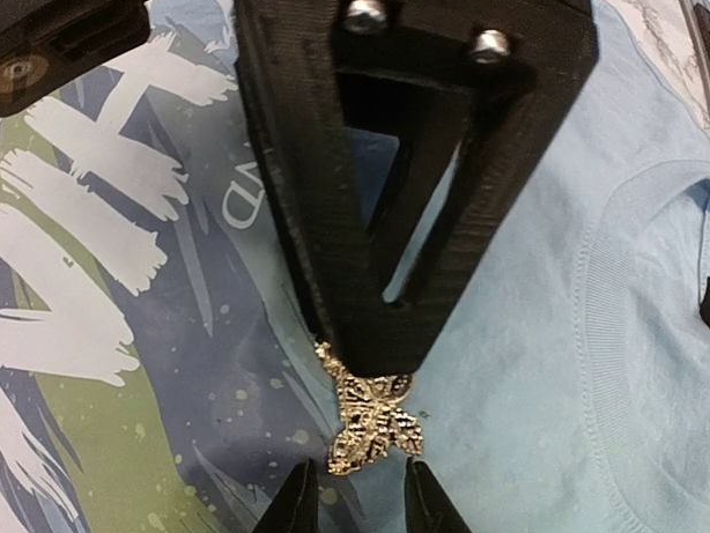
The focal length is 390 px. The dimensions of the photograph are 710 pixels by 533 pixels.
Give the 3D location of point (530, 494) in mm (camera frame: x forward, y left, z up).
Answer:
(95, -53, -68)

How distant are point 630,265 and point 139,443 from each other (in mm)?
178

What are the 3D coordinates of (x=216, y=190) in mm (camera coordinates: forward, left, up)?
(124, 46, 26)

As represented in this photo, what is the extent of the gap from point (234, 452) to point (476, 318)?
8.1cm

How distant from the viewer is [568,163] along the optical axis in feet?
0.446

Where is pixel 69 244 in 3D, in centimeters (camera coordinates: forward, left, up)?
(11.5, 10.3, 0.9)

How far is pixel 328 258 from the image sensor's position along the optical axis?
0.207 feet

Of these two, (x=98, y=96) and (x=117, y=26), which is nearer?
(x=117, y=26)

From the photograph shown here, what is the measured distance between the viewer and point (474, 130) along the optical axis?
0.232ft

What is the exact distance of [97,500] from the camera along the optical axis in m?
0.087

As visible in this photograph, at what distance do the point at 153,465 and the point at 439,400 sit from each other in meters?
0.086

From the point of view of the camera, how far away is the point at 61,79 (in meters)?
0.070

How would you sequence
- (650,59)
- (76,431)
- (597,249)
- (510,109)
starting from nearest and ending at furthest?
(510,109) → (76,431) → (597,249) → (650,59)

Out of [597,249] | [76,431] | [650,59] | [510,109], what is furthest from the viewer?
[650,59]

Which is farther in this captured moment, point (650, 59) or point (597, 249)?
point (650, 59)

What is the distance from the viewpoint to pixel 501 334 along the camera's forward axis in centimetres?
11.2

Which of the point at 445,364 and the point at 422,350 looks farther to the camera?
the point at 445,364

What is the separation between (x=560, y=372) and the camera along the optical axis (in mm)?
108

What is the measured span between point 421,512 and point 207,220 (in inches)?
4.11

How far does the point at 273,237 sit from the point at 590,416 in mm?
116

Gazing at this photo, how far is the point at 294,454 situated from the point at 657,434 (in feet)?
0.402

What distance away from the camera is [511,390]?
10.6cm

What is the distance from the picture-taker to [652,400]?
0.104 meters
